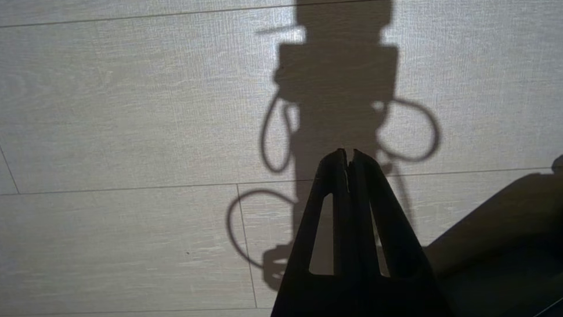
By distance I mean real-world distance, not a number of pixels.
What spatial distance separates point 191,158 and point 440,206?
0.310 metres

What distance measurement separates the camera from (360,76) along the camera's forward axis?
0.412m

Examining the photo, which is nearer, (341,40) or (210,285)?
(341,40)

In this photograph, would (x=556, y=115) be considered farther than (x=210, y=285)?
No

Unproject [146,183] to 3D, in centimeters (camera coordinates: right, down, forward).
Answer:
(-16.5, 3.1, 48.2)

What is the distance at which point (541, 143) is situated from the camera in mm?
414

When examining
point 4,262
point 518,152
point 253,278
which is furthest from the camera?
point 4,262

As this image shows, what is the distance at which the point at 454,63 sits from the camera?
397 mm

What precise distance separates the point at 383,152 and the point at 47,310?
538mm

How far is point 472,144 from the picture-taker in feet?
1.386

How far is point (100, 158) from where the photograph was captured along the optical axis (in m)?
0.478

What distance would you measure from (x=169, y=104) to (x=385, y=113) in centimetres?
24.4

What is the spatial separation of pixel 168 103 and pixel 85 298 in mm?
329

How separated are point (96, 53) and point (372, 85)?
11.90 inches

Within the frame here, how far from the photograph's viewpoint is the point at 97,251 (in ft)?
1.729

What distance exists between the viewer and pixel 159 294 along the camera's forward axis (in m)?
0.542

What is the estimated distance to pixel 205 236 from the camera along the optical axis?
499 millimetres

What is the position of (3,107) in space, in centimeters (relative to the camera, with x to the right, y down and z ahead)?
(-32.2, -5.8, 47.1)

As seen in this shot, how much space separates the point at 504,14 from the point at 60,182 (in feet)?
1.797

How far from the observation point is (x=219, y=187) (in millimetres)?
473

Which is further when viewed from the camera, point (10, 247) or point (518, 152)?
point (10, 247)

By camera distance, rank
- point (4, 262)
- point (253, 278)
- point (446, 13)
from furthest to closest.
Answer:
point (4, 262)
point (253, 278)
point (446, 13)

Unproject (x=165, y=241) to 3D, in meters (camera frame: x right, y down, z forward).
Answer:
(-0.153, 0.111, 0.509)
